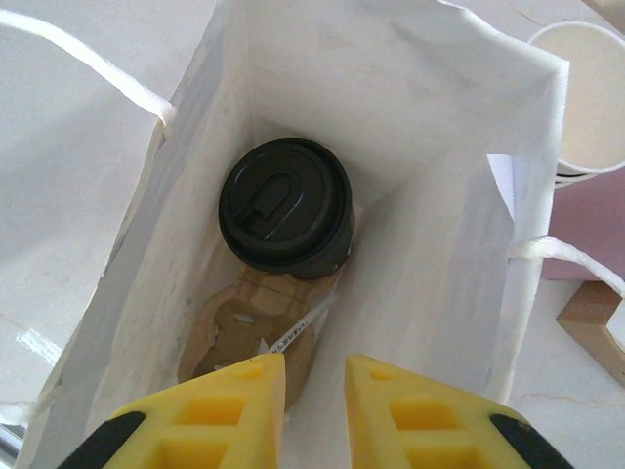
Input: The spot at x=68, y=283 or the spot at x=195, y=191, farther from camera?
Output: The spot at x=68, y=283
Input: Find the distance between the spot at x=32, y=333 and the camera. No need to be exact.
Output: 13 inches
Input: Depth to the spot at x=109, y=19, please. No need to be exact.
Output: 15 inches
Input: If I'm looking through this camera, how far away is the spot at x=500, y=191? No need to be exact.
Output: 5 inches
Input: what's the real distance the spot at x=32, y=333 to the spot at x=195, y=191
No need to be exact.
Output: 10 inches
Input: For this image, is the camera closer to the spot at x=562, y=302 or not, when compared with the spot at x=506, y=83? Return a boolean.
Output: False
